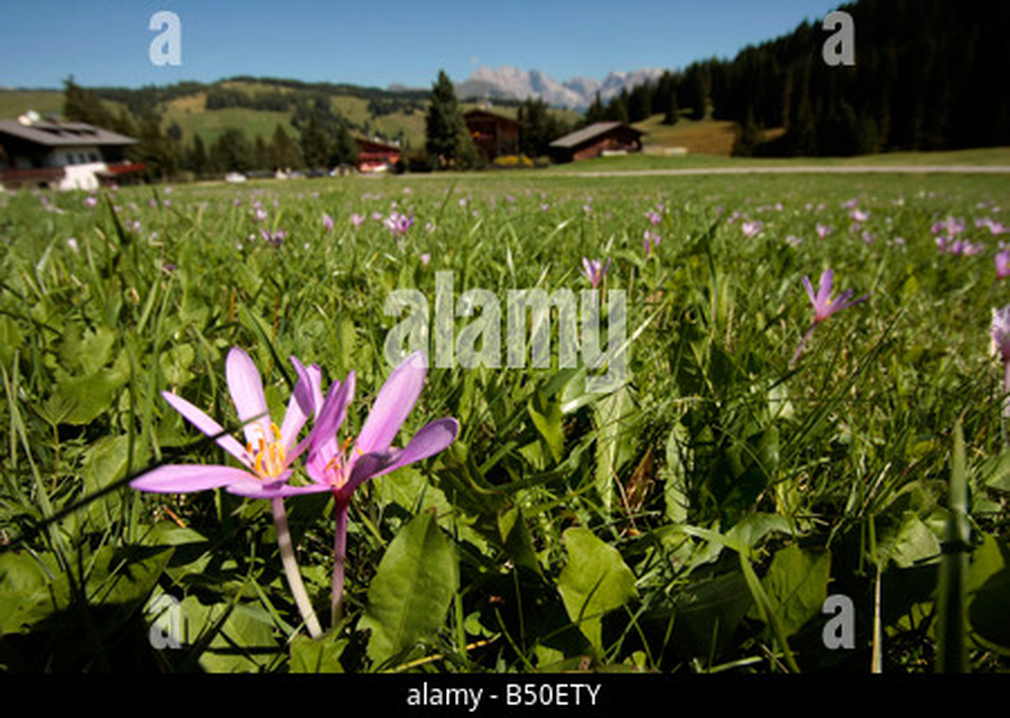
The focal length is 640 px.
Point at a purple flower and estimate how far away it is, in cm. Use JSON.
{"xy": [362, 449], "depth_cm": 20.1}
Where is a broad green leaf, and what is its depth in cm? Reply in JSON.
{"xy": [409, 591], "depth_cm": 21.9}
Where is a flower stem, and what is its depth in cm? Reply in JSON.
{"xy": [292, 568], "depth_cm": 20.0}
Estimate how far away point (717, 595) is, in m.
0.226
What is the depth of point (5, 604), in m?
0.212
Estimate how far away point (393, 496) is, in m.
0.279
